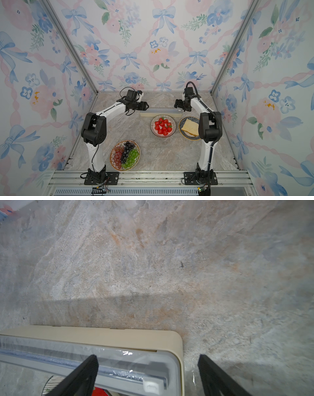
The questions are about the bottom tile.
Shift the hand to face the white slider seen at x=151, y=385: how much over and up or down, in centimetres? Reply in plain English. You point straight at the white slider seen at x=151, y=385 after moving 0.1 centimetres to the right and 2.5 centimetres down.
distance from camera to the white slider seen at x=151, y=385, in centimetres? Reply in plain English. By my estimate, the white slider seen at x=151, y=385 is 10.1 centimetres from the camera.
